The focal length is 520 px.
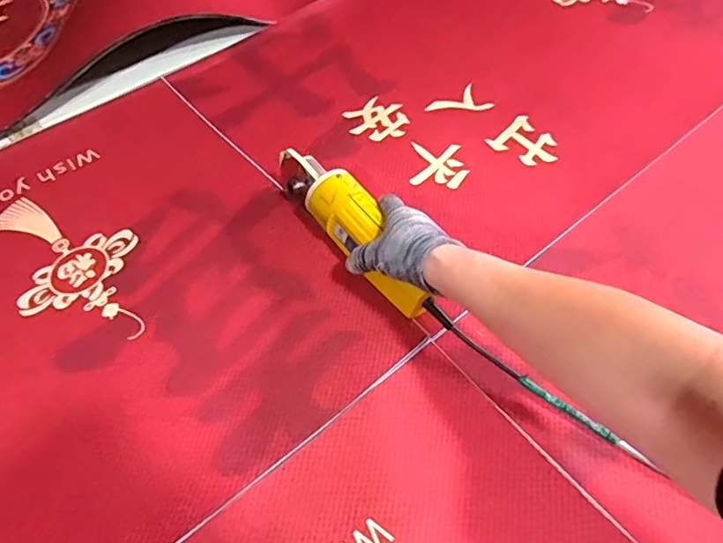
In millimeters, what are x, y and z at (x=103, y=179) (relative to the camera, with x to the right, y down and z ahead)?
(-331, -118, 663)

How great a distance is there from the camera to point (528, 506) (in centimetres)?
42.2

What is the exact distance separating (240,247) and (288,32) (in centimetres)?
43.3

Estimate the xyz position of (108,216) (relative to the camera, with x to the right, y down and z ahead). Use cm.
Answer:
(-30.7, -6.7, 62.7)

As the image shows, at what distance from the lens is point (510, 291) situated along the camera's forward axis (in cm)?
36.5

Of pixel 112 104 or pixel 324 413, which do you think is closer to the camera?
pixel 324 413

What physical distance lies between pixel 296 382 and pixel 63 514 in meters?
0.223

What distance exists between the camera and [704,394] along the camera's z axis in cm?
25.9

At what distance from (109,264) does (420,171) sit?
14.93 inches

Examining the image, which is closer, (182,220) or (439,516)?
(439,516)

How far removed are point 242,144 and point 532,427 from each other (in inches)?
19.19

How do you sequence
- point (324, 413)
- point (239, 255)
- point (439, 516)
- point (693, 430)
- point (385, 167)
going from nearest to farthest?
point (693, 430)
point (439, 516)
point (324, 413)
point (239, 255)
point (385, 167)

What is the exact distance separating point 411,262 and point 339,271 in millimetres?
125

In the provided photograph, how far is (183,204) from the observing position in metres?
0.632

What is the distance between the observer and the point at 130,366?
0.514 m

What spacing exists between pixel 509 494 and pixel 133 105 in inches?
27.39

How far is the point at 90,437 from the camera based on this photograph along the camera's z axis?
18.80 inches

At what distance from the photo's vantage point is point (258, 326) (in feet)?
1.724

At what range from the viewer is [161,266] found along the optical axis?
581 millimetres

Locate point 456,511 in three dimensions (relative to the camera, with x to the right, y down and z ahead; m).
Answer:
(0.078, 0.197, 0.425)

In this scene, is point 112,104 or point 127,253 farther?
point 112,104

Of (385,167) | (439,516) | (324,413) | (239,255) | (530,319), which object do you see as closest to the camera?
(530,319)

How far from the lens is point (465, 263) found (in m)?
0.400
